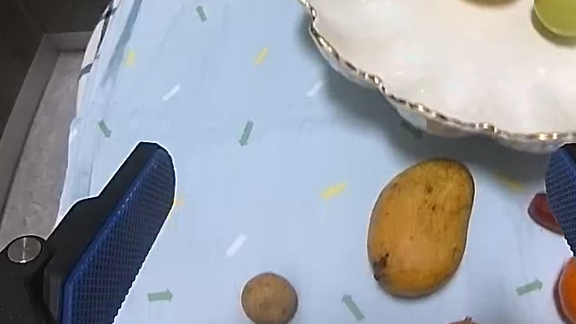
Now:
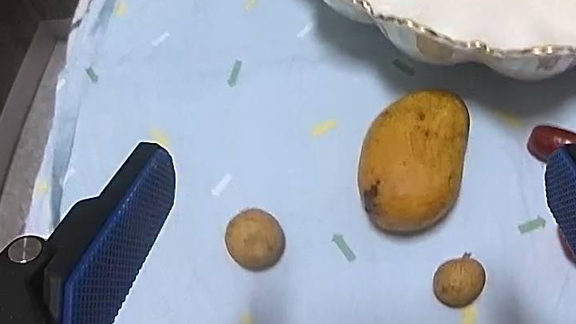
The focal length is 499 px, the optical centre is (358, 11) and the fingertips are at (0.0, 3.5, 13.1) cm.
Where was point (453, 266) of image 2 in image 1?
out of view
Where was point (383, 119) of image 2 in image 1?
[392, 192]
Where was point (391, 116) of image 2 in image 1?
[399, 189]
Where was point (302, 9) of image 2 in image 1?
[311, 65]
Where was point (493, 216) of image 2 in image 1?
[493, 279]
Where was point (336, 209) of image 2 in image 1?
[347, 272]
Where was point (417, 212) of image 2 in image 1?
[422, 283]
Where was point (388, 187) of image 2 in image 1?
[396, 260]
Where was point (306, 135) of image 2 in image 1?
[316, 198]
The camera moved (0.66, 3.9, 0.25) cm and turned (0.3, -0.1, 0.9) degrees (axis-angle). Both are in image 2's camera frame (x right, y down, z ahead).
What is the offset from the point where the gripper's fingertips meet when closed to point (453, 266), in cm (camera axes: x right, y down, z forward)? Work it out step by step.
Same point in image 1: out of view, so can't triangulate
Depth by eye ≈ 18.9 cm
Right of the camera ≈ 4.0 cm
Down from the camera ≈ 10.8 cm
Offset = (right, down, depth) − fingertips = (4.0, 10.8, 18.9) − (0.0, 3.5, 13.1) = (4.0, 7.3, 5.8) cm
Between the fingers? no
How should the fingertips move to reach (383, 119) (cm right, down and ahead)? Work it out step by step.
Same point in image 1: (392, 192)
Lens distortion: too large to triangulate
Depth by eye ≈ 23.2 cm
Right of the camera = (x − centre x) × depth ÷ focal length = (383 − 358) × 23.2 ÷ 499 = 1.2 cm
Down from the camera = (y − centre y) × depth ÷ focal length = (119 − 11) × 23.2 ÷ 499 = 5.0 cm
Offset = (right, down, depth) − fingertips = (1.2, 5.0, 23.2) − (0.0, 3.5, 13.1) = (1.2, 1.5, 10.1) cm
Between the fingers? no
